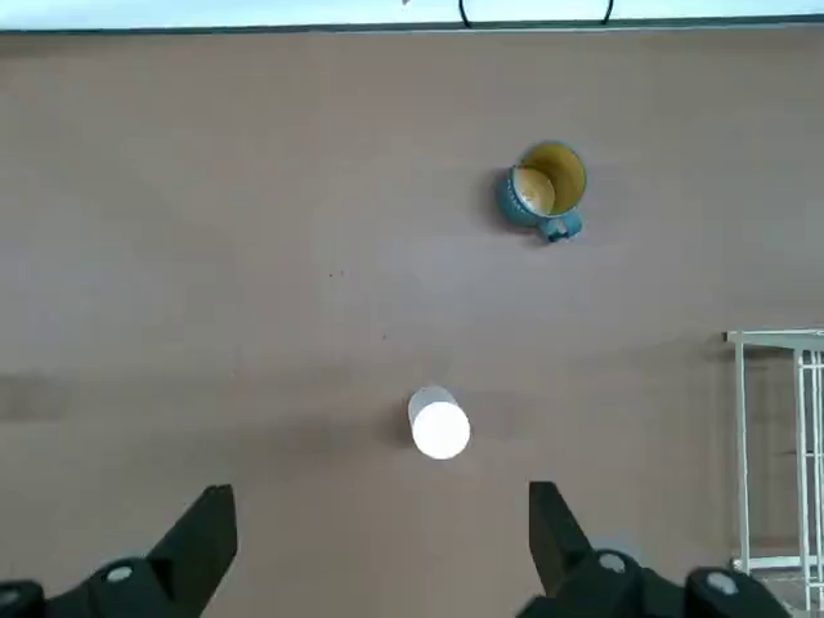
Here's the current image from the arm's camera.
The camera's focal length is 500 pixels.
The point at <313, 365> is 0.00m above the table.
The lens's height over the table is 0.61m.
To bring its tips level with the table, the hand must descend 0.46m.
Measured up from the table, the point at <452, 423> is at 0.13m.
